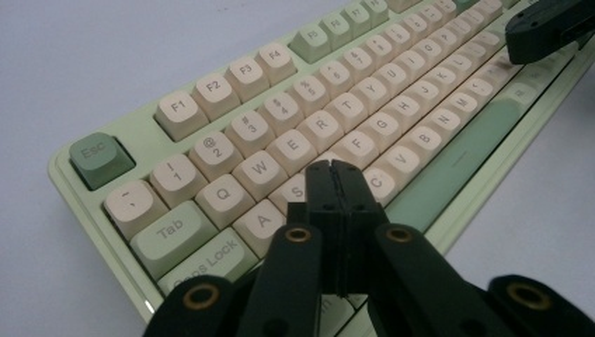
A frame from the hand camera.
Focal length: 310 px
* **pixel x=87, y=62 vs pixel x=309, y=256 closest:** Pixel x=309, y=256
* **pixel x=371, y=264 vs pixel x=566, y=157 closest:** Pixel x=371, y=264
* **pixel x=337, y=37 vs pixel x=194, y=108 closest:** Pixel x=194, y=108
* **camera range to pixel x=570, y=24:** 154 millimetres
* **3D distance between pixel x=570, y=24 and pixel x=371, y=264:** 174 millimetres
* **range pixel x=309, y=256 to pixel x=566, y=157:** 206 millimetres
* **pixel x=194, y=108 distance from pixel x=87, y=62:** 122 millimetres
